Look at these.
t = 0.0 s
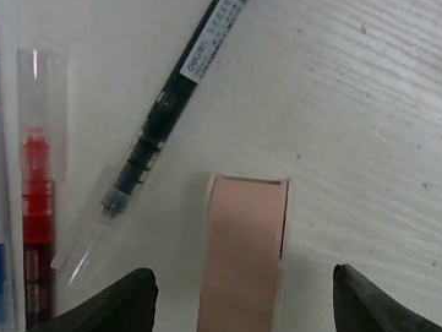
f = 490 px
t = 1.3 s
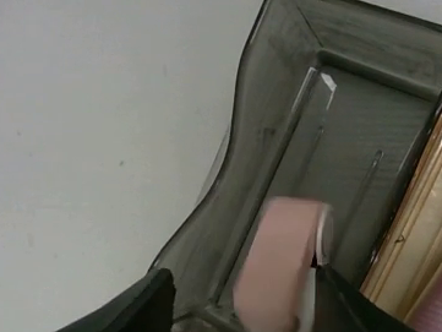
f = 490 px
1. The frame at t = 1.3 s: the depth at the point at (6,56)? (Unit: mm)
Roughly 321 millimetres from the viewpoint.
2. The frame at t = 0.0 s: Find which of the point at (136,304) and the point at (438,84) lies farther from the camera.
The point at (438,84) is the farther one.
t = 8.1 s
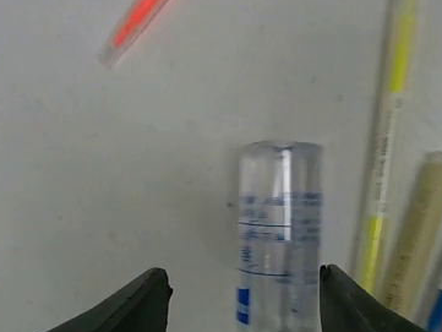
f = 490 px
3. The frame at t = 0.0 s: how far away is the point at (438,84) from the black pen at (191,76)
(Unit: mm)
Close to 82 millimetres.
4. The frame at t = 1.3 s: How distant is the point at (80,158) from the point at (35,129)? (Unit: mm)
Somewhere around 38 millimetres.
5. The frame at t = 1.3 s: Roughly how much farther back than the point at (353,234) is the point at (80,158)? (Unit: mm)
Around 63 millimetres deeper.
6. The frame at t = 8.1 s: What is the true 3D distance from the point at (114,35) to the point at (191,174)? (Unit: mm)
The distance is about 70 millimetres.
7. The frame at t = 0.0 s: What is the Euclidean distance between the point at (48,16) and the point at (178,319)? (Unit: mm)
I'd say 114 millimetres.
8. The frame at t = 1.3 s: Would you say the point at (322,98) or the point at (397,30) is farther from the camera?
The point at (322,98) is the farther one.
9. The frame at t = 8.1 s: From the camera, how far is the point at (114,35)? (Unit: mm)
I'd estimate 221 millimetres.
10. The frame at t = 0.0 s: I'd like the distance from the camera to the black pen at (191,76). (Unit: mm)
That's 164 millimetres.
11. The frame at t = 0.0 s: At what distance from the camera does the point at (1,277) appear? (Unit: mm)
Its depth is about 178 millimetres.
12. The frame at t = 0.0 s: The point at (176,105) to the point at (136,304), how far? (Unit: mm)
They're about 70 millimetres apart.
